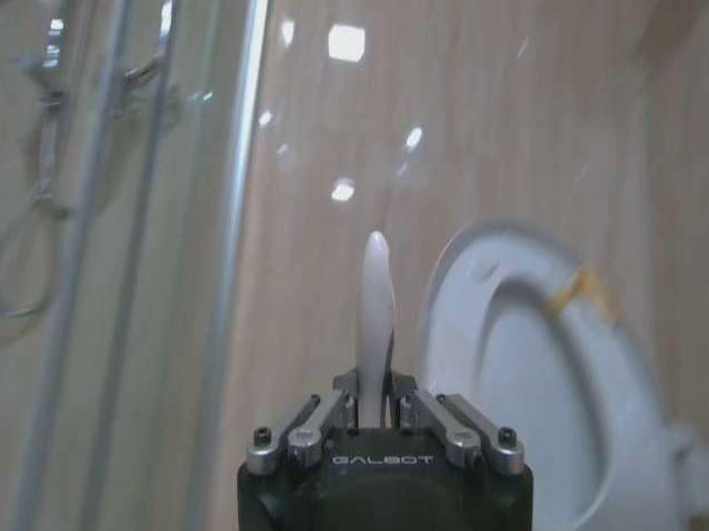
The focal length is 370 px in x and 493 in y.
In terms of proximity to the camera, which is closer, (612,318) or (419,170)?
(612,318)

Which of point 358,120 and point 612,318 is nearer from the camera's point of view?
point 612,318

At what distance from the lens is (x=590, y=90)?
1055mm

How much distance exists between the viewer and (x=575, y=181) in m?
0.99

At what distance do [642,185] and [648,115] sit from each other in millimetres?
145

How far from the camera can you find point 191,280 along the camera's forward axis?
83.3 centimetres

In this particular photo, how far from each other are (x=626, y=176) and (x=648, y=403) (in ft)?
2.14

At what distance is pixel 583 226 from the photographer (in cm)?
96.6

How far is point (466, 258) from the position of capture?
25.31 inches

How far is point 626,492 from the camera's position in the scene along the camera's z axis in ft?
1.66

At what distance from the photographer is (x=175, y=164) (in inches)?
34.00

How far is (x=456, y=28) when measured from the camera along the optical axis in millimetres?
1079

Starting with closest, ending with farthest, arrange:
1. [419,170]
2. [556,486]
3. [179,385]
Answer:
[556,486] < [179,385] < [419,170]

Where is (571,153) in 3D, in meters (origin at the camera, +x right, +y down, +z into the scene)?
(0.597, -0.232, 1.010)

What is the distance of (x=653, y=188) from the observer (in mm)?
954

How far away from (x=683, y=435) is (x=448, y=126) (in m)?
0.73

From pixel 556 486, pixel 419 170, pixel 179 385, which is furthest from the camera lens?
pixel 419 170

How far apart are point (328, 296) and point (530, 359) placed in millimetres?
471

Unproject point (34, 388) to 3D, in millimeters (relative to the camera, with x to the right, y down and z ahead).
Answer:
(-712, 206, 825)

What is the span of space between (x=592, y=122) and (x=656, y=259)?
32.4 cm

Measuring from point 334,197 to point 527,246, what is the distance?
1.609 ft

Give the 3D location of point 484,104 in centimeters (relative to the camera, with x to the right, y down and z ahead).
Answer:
(36.3, -33.6, 102.9)
